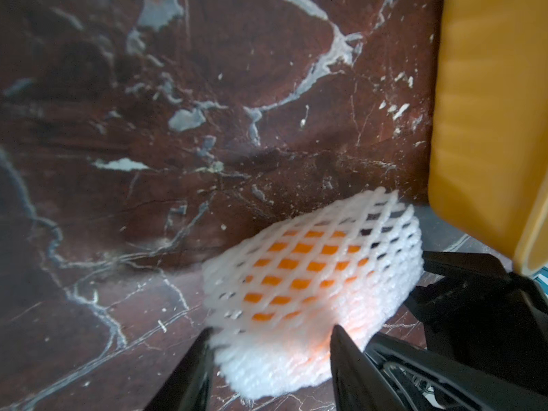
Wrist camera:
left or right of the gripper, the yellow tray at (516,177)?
right
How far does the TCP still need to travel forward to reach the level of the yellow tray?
roughly 41 mm
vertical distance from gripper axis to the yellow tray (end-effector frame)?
up: 50 mm
